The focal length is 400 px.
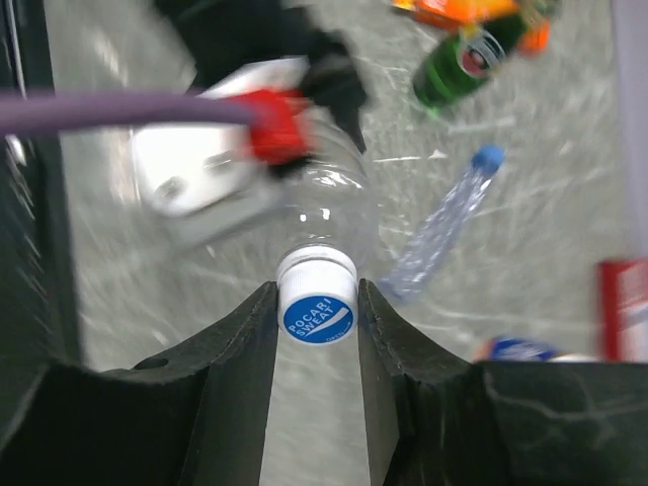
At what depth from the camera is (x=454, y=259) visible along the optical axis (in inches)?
19.84

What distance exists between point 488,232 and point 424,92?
0.19 m

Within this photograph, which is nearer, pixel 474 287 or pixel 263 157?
pixel 263 157

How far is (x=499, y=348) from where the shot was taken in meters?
0.49

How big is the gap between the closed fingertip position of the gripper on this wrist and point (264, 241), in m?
0.31

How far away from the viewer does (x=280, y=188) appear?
13.2 centimetres

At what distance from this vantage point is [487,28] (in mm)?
360

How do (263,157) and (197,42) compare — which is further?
(197,42)

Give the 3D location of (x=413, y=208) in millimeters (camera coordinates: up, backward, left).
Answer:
(40, -489, -101)

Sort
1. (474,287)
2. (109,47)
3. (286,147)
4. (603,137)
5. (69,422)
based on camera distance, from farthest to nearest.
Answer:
(603,137)
(474,287)
(109,47)
(286,147)
(69,422)

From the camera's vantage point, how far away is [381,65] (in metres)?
0.48

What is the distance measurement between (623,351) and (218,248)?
536 millimetres

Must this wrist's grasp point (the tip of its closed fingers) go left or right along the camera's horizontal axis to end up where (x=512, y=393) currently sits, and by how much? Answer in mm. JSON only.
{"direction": "right", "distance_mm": 20}

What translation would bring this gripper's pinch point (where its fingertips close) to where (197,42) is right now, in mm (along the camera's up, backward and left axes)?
(105, -23, 53)

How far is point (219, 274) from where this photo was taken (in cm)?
43.6

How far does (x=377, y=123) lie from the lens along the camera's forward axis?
18.77 inches

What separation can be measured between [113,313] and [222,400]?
0.40 m

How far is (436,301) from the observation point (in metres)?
0.50

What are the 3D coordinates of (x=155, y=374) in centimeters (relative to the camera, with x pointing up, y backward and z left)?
(-2.2, -6.4, 2.9)

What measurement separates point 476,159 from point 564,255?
19.2 cm

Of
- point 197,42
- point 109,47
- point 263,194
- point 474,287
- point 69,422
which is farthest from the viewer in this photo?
point 474,287

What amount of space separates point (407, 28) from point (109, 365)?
0.51m

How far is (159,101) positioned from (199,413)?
57 mm

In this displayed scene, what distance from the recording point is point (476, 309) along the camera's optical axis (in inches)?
20.18

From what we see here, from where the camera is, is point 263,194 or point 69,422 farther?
point 263,194

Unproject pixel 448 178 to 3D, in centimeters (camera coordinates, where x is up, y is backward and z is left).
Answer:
(7.8, -50.0, -14.6)

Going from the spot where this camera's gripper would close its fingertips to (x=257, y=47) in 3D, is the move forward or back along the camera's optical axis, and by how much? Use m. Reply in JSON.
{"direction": "forward", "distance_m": 0.023}
